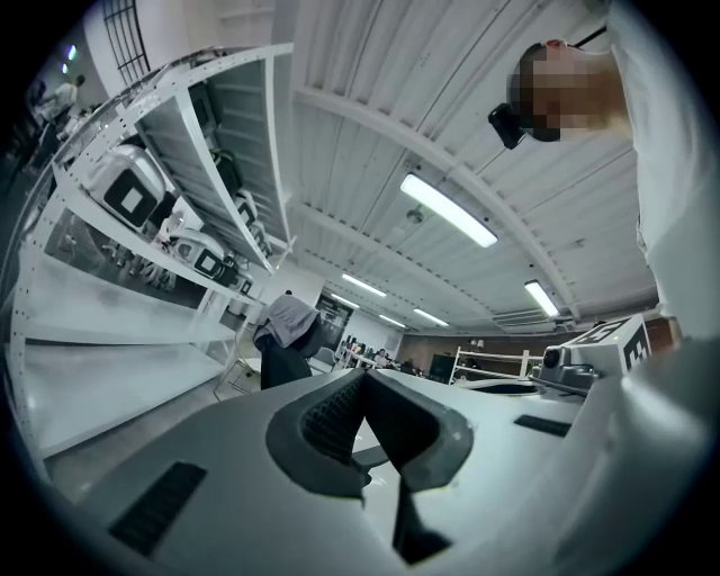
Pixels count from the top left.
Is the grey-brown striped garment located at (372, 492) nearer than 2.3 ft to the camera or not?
This photo doesn't show any grey-brown striped garment.
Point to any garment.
(289, 320)
